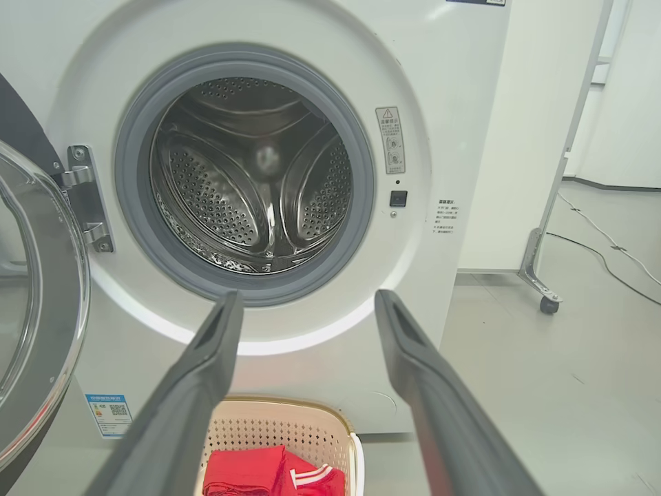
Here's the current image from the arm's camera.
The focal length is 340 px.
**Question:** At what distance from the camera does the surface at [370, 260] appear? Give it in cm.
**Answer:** 46.7 centimetres

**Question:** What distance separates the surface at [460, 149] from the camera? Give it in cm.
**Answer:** 40.6 centimetres

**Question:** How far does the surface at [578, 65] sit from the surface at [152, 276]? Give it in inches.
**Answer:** 48.9 inches

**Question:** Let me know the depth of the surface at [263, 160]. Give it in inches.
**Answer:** 30.3 inches

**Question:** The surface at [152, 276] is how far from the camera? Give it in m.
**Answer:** 0.459 metres

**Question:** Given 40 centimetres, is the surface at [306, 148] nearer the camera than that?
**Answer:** nope

